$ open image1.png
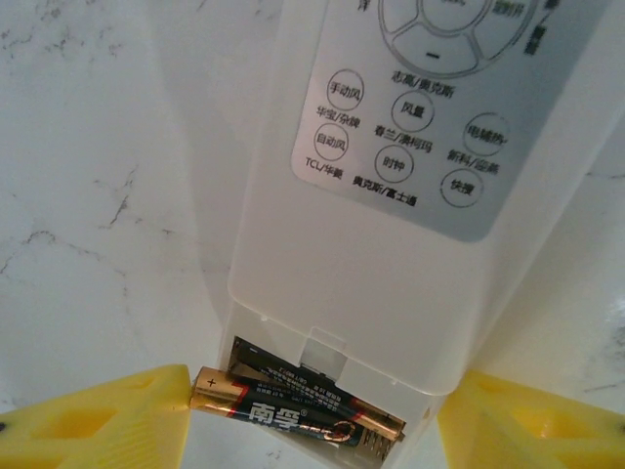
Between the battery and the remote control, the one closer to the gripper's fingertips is the battery.
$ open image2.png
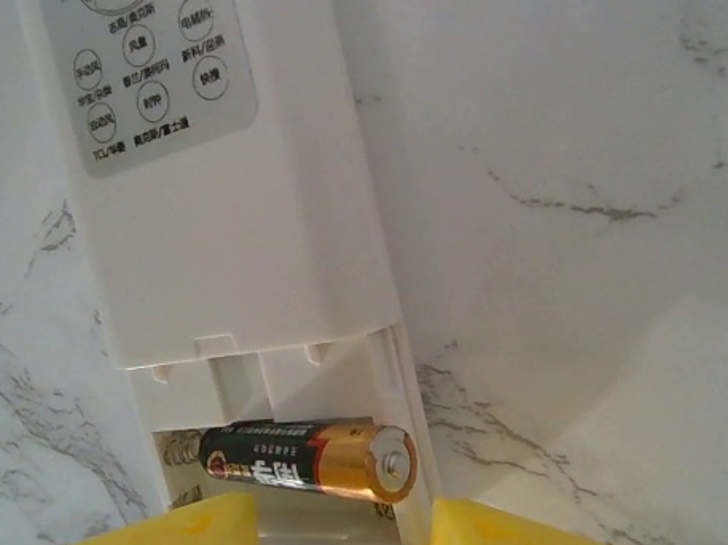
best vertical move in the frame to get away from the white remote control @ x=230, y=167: down
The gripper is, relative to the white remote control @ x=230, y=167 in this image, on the right.
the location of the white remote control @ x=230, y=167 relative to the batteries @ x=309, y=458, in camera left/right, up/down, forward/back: 11 millimetres to the left, 42 millimetres up and 1 millimetre back
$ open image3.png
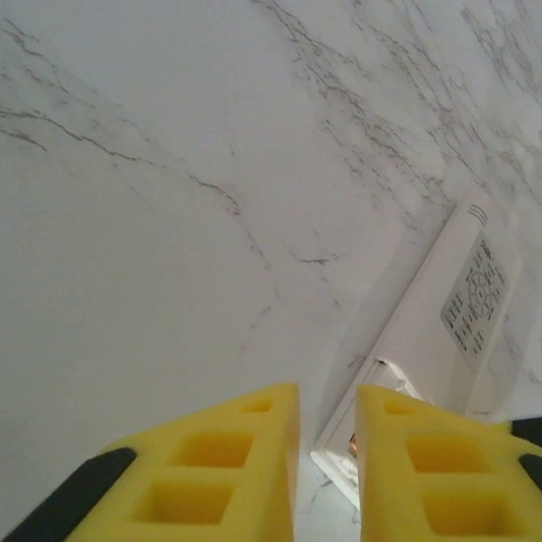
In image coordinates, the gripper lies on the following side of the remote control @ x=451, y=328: left.
